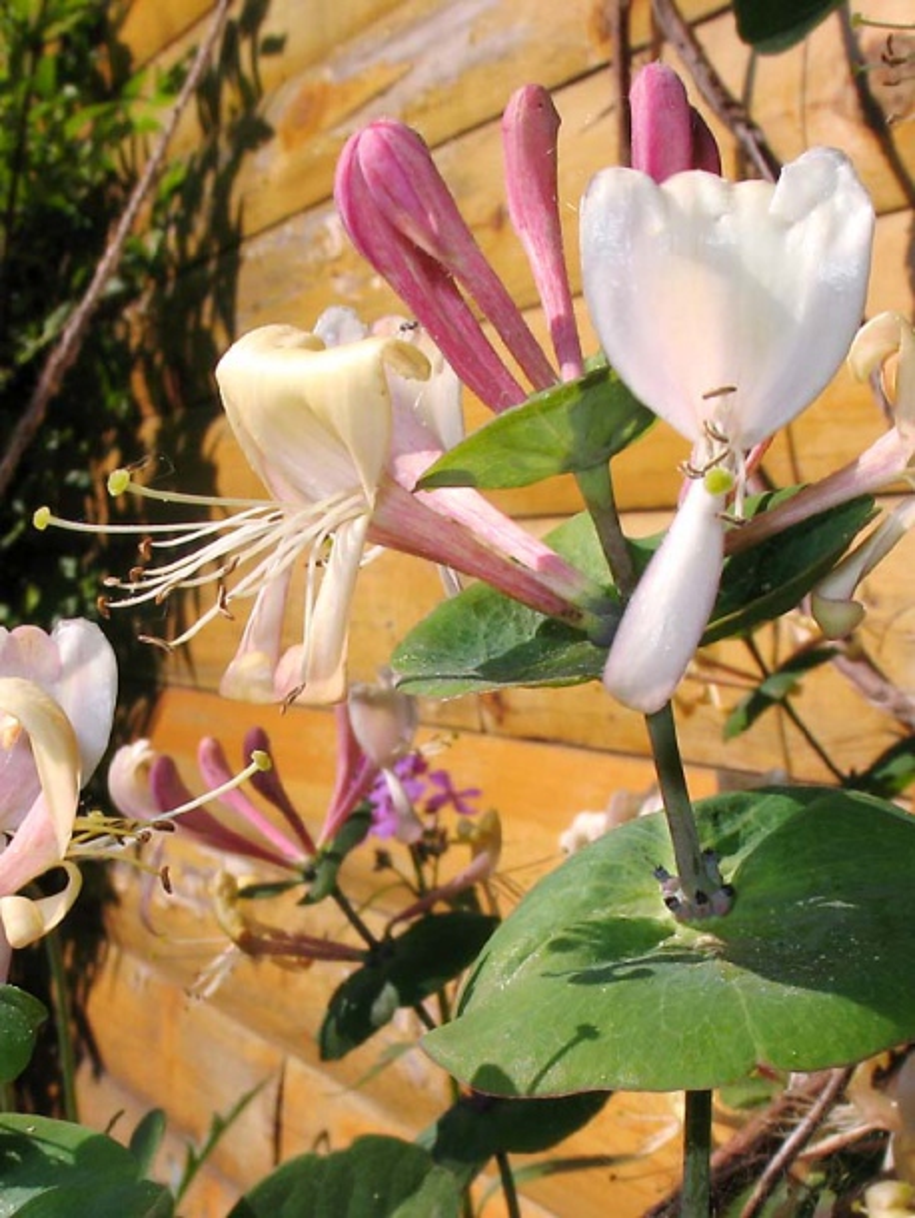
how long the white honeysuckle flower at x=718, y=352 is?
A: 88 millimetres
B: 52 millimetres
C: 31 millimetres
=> B
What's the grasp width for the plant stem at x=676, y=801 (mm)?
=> 3 millimetres
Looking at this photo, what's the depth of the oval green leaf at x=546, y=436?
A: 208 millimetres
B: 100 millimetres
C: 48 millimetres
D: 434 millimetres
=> A
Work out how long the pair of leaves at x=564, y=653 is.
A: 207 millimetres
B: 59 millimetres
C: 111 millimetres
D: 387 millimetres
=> B
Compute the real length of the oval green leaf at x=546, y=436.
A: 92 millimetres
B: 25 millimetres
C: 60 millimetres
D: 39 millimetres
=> B
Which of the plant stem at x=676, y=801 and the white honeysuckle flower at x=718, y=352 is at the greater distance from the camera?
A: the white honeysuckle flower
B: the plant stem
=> B
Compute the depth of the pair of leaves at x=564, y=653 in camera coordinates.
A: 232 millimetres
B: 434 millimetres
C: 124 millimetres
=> A
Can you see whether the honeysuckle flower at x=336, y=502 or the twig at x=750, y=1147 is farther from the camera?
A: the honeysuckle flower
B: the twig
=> B
